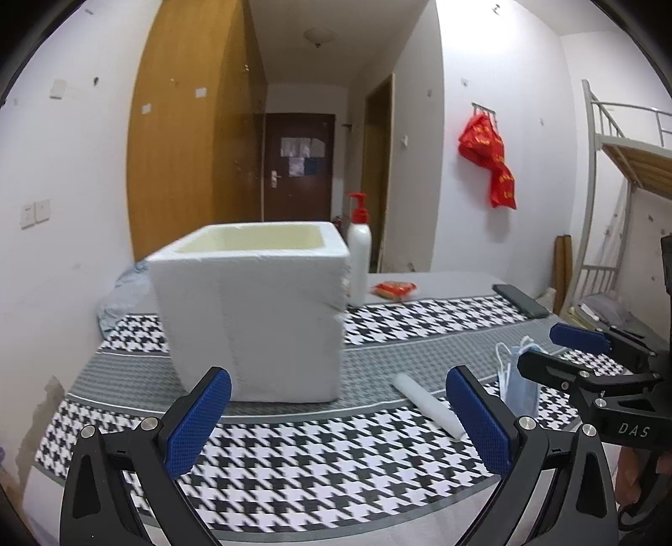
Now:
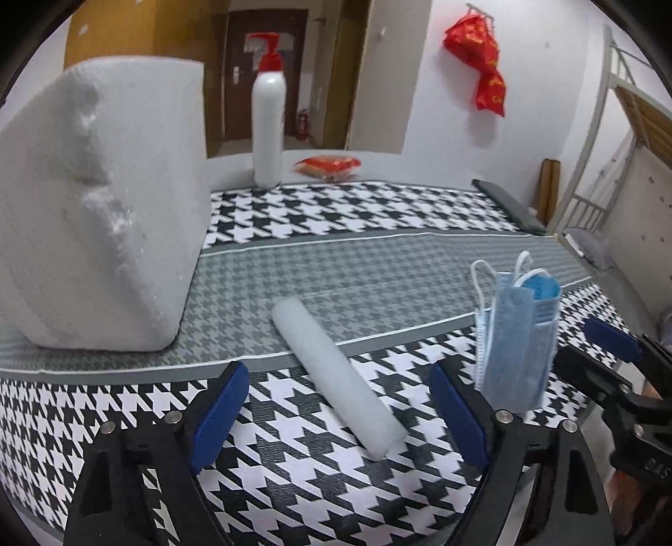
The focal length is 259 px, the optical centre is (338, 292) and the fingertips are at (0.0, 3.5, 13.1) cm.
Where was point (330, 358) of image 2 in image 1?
[428, 398]
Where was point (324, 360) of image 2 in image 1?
[426, 400]
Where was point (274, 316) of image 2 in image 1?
[393, 383]
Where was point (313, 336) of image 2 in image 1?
[418, 390]
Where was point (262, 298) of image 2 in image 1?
[382, 375]
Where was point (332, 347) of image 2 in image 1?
[428, 394]
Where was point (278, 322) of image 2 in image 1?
[397, 385]
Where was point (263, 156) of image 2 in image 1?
[356, 285]
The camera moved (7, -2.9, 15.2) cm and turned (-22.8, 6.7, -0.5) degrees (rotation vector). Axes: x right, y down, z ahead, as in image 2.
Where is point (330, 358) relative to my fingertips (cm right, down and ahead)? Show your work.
Match in image 1: (428, 398)
Lens distortion: too large to triangulate
Estimated depth ≈ 13.9 cm
Right of the camera = (x - centre x) · depth / focal length = (330 - 338) · 13.9 / 259 = -0.4 cm
Down from the camera = (y - centre y) · depth / focal length = (358 - 292) · 13.9 / 259 = 3.5 cm
From the fingertips = (right, down, depth) - fingertips = (-0.4, 3.5, 13.9) - (0.0, 3.5, 13.1) = (-0.4, 0.0, 0.8) cm
Is that point where the fingertips would close? maybe
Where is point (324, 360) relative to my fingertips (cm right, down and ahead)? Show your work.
Match in image 1: (426, 400)
Lens distortion: too large to triangulate
Estimated depth ≈ 13.8 cm
Right of the camera = (x - centre x) · depth / focal length = (324 - 338) · 13.8 / 259 = -0.7 cm
Down from the camera = (y - centre y) · depth / focal length = (360 - 292) · 13.8 / 259 = 3.6 cm
From the fingertips = (right, down, depth) - fingertips = (-0.7, 3.6, 13.8) - (0.0, 3.5, 13.1) = (-0.7, 0.1, 0.7) cm
Is that point where the fingertips would close? maybe
